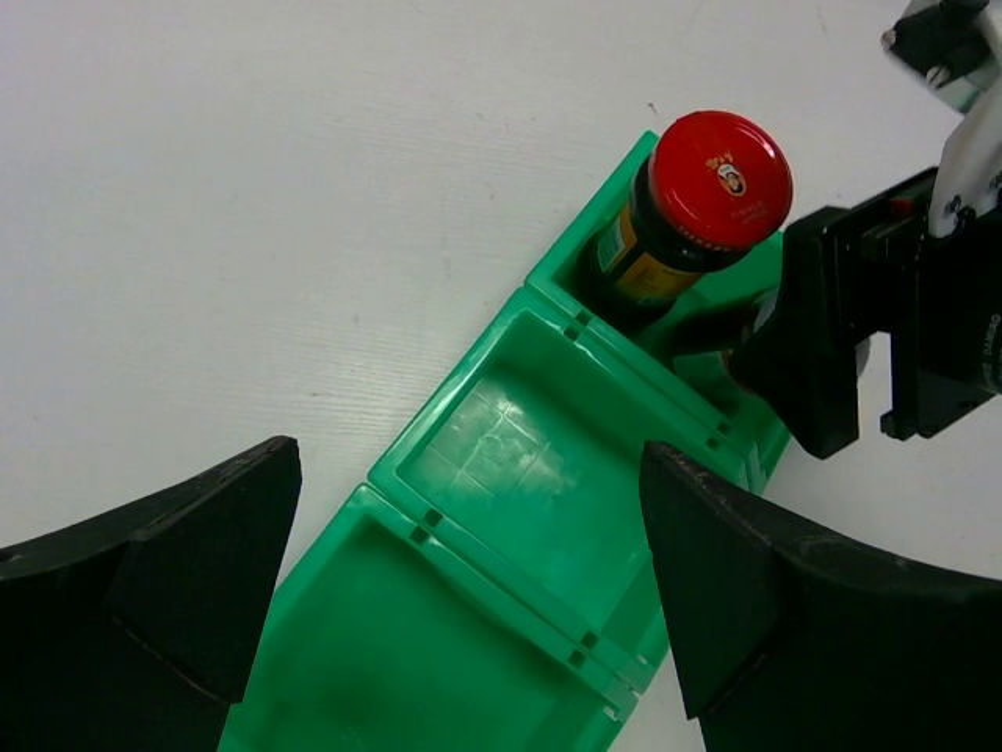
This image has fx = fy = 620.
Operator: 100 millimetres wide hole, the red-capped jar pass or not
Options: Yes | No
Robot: Yes
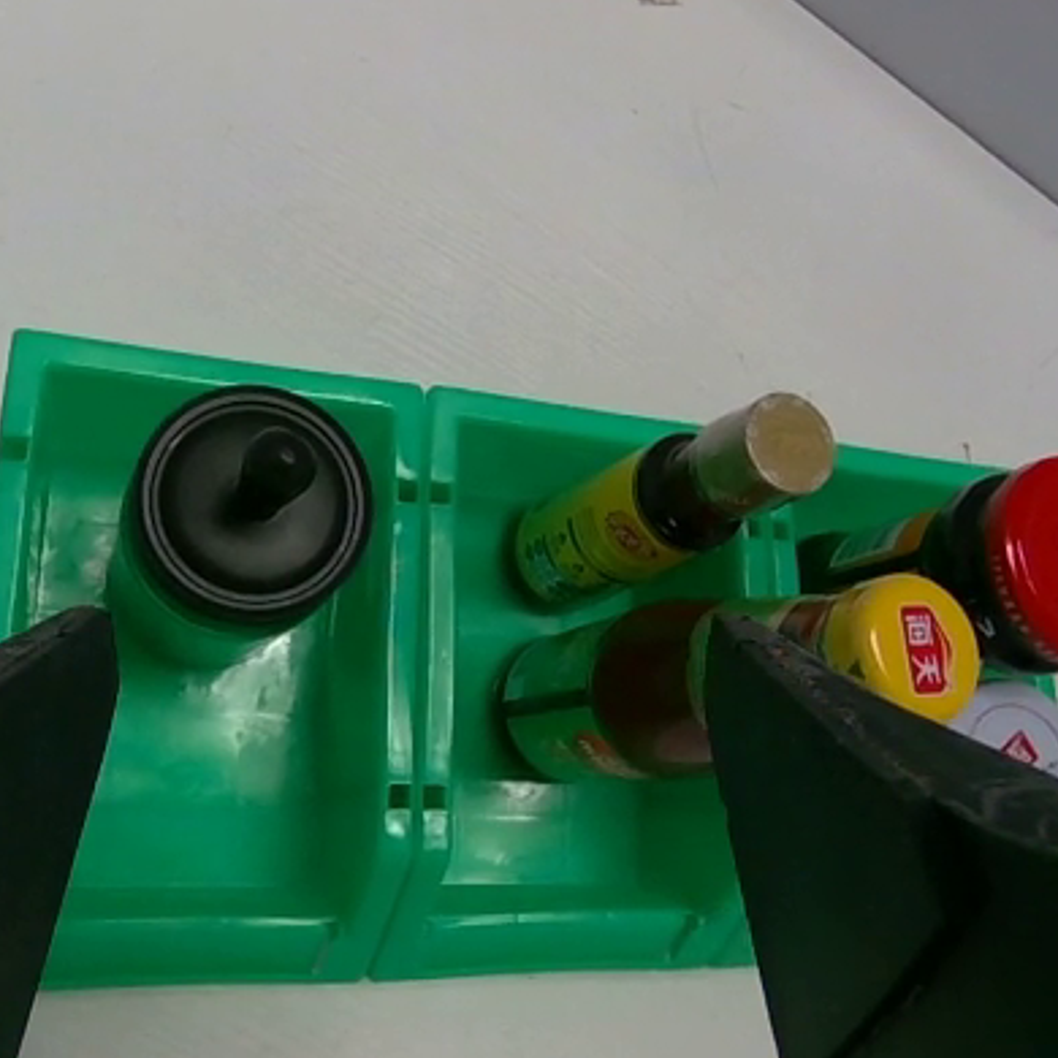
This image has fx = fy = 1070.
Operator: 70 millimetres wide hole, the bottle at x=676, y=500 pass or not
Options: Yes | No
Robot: Yes
